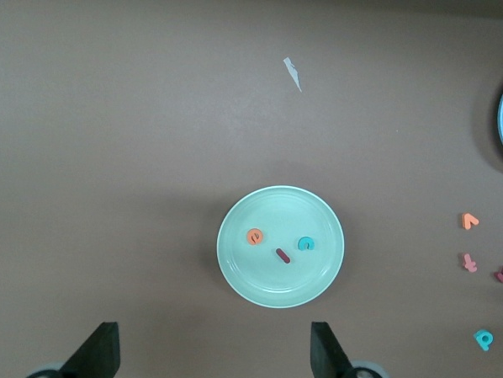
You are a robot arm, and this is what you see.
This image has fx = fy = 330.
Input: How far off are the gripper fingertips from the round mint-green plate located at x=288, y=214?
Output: approx. 36.5 cm
